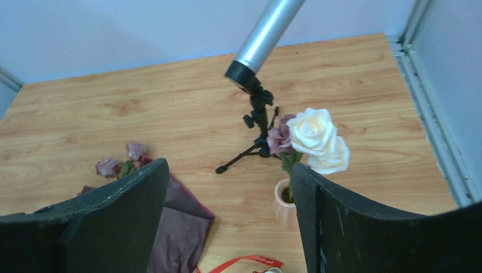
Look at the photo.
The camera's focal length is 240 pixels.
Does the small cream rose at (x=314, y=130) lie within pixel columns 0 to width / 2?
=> no
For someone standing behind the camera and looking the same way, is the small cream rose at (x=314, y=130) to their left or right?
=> right
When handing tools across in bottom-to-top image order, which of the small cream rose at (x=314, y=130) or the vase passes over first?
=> the vase
